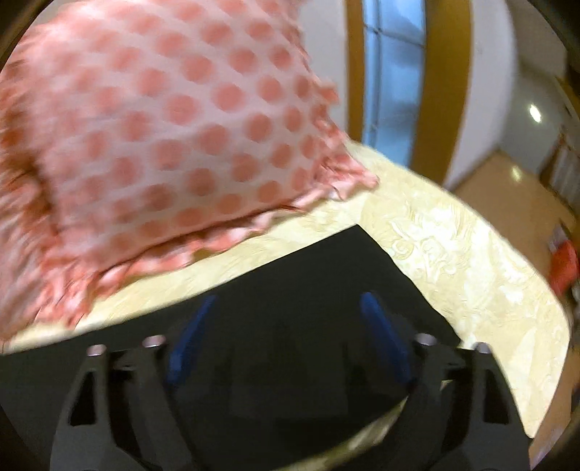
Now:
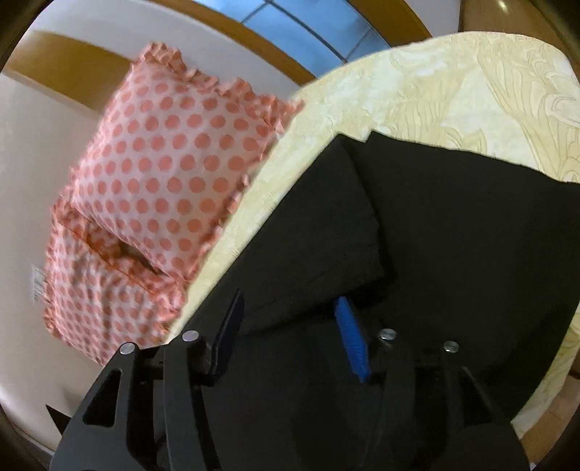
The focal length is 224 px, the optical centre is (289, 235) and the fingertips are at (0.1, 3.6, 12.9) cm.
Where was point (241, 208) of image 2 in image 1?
[232, 252]
